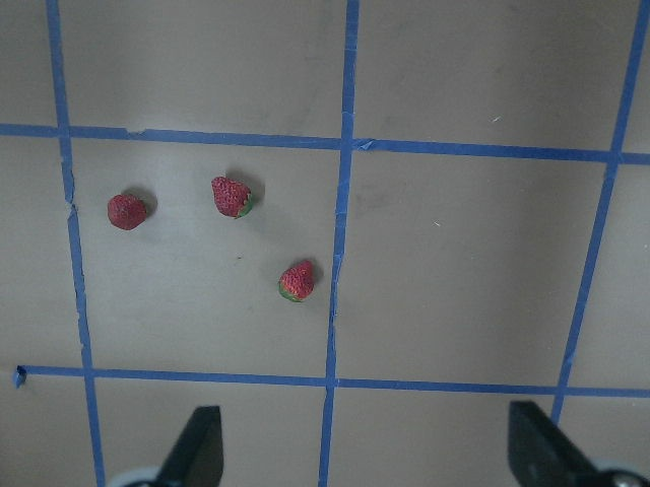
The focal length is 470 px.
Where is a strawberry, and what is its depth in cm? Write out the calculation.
Pixel: (234, 198)
Edge pixels: (229, 180), (236, 218)
Span in pixels = √((236 - 229)² + (218 - 180)²) = 39 px
Actual span ≈ 3.2 cm
Depth = focal length · actual span / span in pixels = 470 · 3.2 / 39 = 38.6 cm
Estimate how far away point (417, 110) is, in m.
0.400
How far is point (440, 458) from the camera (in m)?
0.504
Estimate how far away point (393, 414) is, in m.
0.488
